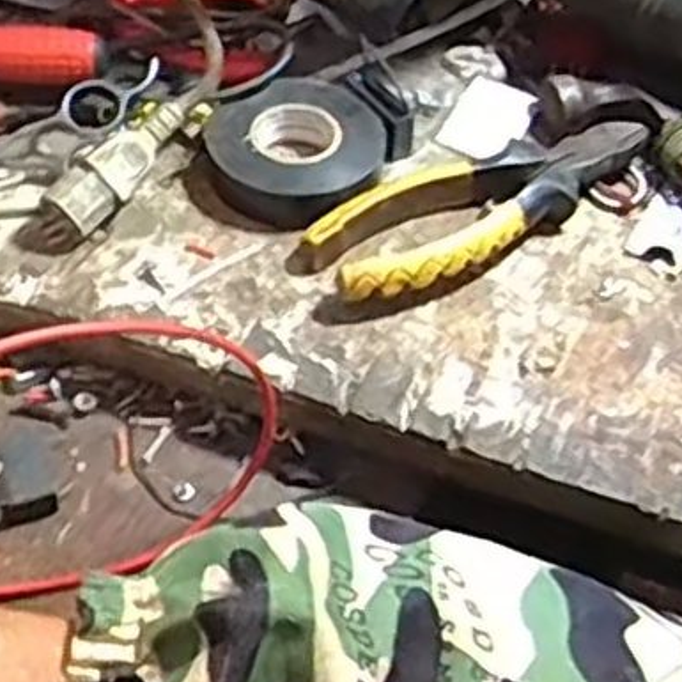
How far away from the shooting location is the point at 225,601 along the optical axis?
1.002ft

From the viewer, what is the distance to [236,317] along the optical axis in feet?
1.482

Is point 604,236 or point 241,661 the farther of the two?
point 604,236

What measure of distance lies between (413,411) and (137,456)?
4.04 inches

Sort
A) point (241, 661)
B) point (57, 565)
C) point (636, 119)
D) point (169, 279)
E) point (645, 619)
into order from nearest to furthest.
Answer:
point (241, 661) → point (645, 619) → point (57, 565) → point (169, 279) → point (636, 119)

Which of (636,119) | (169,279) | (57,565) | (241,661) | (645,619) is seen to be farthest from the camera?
(636,119)

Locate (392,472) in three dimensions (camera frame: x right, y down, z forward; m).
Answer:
(0.019, 0.047, 0.444)

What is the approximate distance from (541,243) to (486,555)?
0.155 metres

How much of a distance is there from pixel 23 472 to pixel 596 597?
19.7cm

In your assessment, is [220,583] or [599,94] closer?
[220,583]

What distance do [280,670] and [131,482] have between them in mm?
145

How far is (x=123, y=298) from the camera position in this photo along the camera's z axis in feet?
1.489

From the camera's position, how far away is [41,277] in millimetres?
458

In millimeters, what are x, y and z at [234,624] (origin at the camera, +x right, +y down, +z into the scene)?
(-26, 69, 302)

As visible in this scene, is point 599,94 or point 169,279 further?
point 599,94

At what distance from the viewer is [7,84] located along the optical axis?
502mm

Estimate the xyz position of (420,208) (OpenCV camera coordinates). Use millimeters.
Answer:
(33, -54, 489)

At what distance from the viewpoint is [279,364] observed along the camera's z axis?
0.438 metres

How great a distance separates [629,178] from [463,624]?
247mm

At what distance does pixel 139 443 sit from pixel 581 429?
0.527ft

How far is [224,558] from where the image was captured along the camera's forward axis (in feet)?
1.079

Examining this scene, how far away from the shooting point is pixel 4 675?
0.952 ft

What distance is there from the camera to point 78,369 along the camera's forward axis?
0.460 meters
